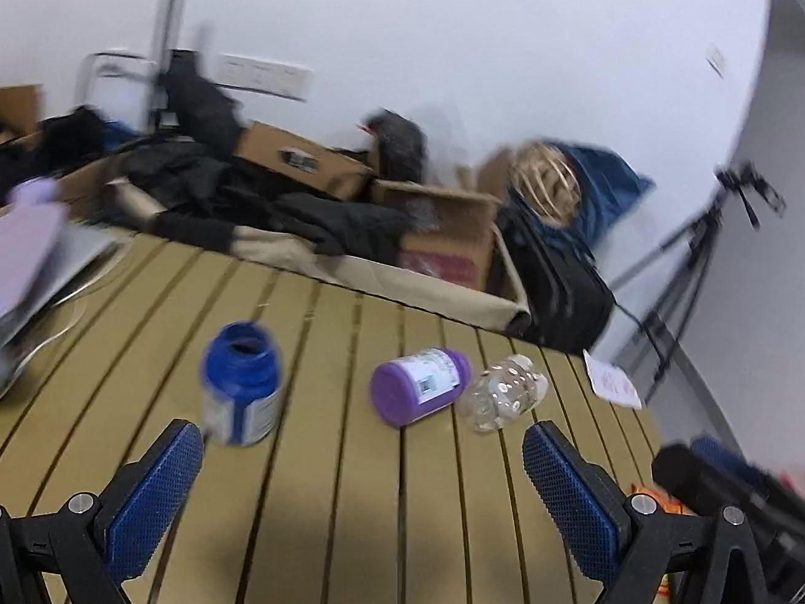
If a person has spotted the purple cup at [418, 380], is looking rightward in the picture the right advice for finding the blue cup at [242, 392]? no
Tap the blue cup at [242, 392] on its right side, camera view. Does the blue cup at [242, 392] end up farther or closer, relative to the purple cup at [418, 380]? farther
